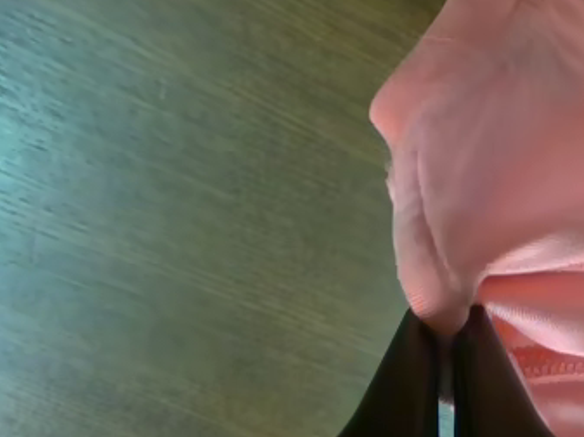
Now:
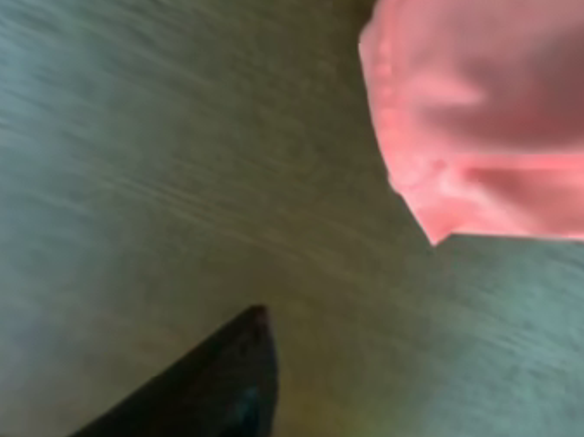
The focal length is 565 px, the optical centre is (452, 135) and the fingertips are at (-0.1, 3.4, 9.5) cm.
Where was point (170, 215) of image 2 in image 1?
[199, 290]
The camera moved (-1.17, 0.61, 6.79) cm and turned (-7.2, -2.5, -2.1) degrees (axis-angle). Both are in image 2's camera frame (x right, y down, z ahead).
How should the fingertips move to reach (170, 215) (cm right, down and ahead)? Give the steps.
In image 1: (199, 290)
Lens distortion: small
Corrected for the turn = (199, 290) rotated by (7.2, 2.5, 2.1) degrees = (230, 205)
Parallax in x = 230 − 170 = 60 px
Pixels from centre = 230 − 452 = -222 px
Depth = (focal length × move right − pixels from centre × move ahead) / parallax = (565 × (-1.17) − (-222) × 6.79) / 60 = (-661.05 − (-1507.38)) / 60 = 846.33 / 60 = 14.1 cm
Right of the camera = (x − centre x) × depth / focal length = (170 − 452) × 14.1 / 565 = -7.0 cm
Down from the camera = (y − centre y) × depth / focal length = (215 − 135) × 14.1 / 565 = 2.0 cm
From the fingertips = (right, down, depth) − fingertips = (-7.0, 2.0, 14.1) − (-0.1, 3.4, 9.5) = (-6.9, -1.4, 4.6) cm
Between the fingers? no
